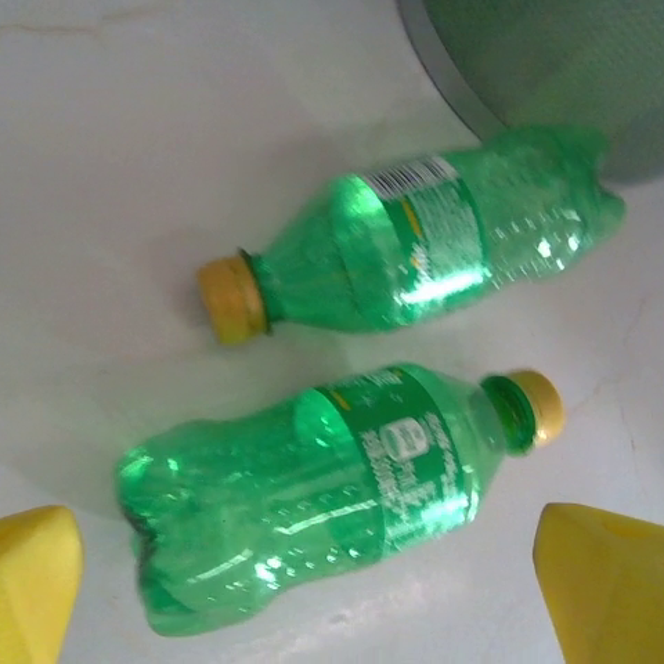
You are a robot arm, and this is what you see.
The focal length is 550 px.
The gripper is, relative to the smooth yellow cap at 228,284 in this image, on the right.
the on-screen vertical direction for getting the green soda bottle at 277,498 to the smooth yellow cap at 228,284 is up
